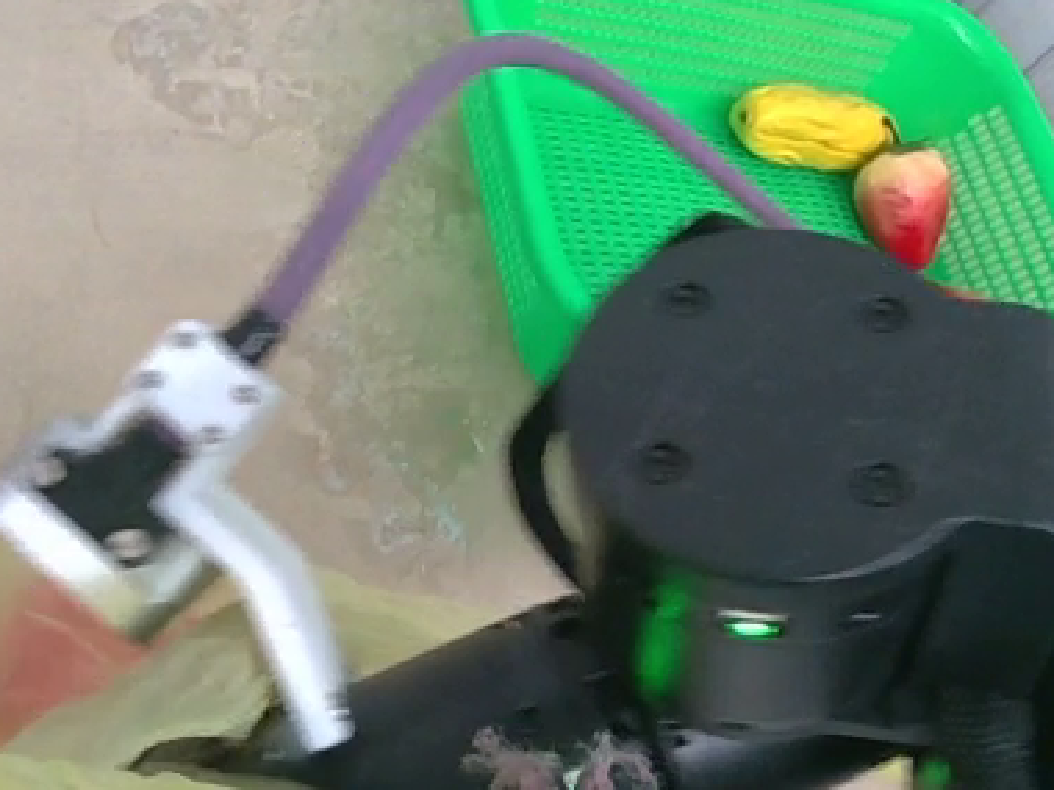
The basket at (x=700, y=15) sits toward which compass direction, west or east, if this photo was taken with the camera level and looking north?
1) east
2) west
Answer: 1)
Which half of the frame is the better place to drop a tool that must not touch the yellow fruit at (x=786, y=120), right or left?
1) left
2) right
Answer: 1)
